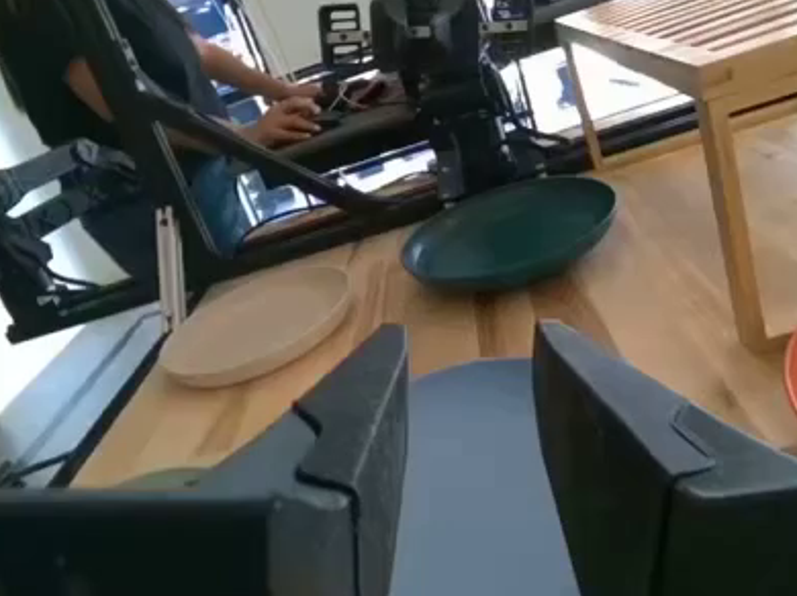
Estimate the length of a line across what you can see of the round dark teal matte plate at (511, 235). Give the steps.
Real span ≈ 18.8 cm
Edge pixels: (407, 270), (614, 205)
Span in pixels = √((614 - 407)² + (270 - 205)²) = 217 px
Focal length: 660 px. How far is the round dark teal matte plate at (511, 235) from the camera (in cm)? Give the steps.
Distance from the camera = focal length · real span / span in pixels = 660 · 18.8 / 217 = 57.2 cm
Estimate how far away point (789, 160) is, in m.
0.586
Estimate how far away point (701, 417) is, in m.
0.072
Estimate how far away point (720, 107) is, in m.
0.319
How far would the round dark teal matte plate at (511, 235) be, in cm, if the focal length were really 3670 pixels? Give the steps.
Distance from the camera = focal length · real span / span in pixels = 3670 · 18.8 / 217 = 318.0 cm
